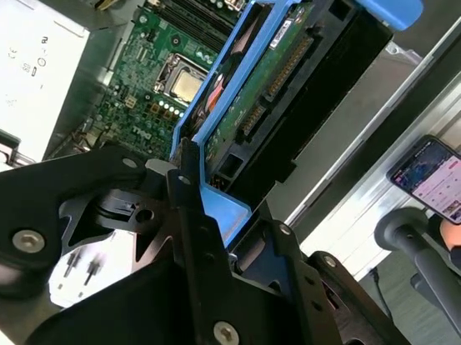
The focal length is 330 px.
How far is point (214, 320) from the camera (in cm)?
6.6
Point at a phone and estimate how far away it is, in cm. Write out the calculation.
Pixel: (426, 172)
Edge pixels: (421, 202), (456, 152)
Span in pixels = sqrt((456 - 421)**2 + (202 - 152)**2) = 61 px
Actual span ~ 8.1 cm
Depth = focal length * actual span / span in pixels = 330 * 8.1 / 61 = 43.8 cm
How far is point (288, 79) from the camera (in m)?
0.121
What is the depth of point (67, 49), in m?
0.259
